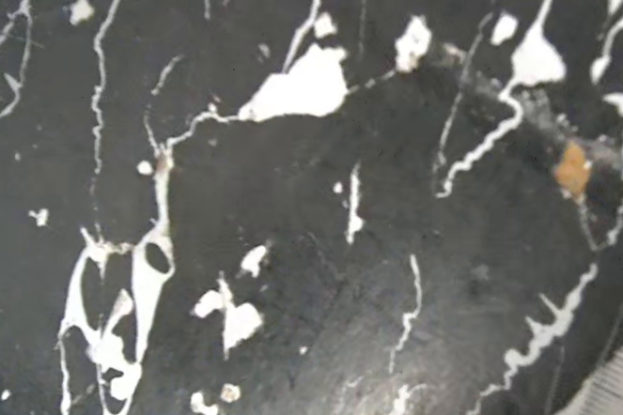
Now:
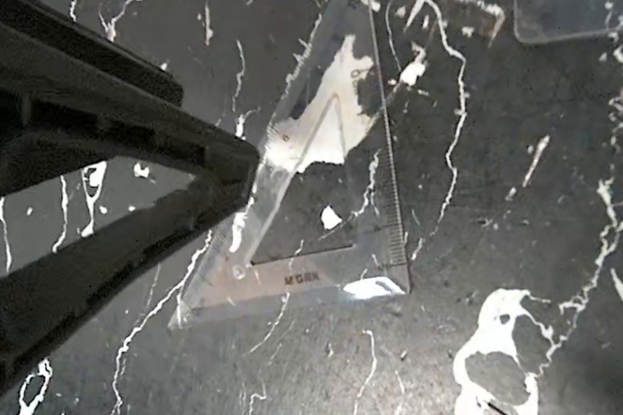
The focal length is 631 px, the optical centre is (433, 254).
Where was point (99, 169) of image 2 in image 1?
[128, 378]
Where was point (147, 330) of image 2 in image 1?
out of view
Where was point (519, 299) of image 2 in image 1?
out of view
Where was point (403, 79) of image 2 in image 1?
out of view
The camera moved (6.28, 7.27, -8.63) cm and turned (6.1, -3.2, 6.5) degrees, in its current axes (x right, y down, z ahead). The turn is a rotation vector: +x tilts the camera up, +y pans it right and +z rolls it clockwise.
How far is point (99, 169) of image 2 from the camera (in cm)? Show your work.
In image 1: (128, 378)
Lens distortion: small, but non-square pixels can throw off triangulation
Estimated depth ≈ 21.9 cm
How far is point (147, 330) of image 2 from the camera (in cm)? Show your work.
In image 1: out of view, so can't triangulate
Estimated depth ≈ 21.0 cm
